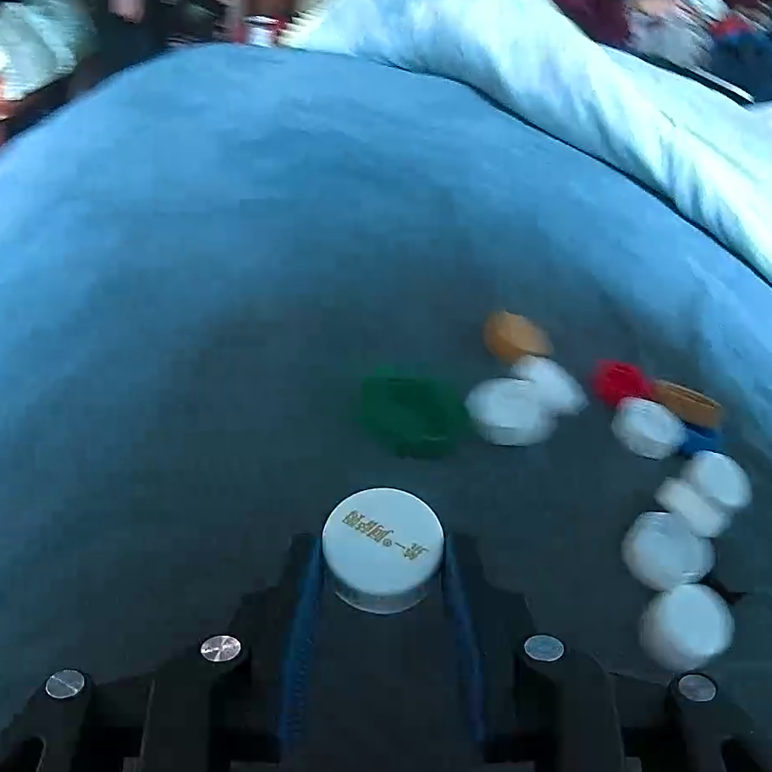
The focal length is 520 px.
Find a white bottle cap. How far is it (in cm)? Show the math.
Position in the image: (382, 540)
Opposite edges: (322, 550), (443, 550)
Span in pixels = 443 - 322 = 121 px
True span: about 2.8 cm
Distance from the camera = focal length * true span / span in pixels = 520 * 2.8 / 121 = 12.0 cm
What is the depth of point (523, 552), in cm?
17.3
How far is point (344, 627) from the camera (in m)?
0.145
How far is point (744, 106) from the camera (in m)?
0.981
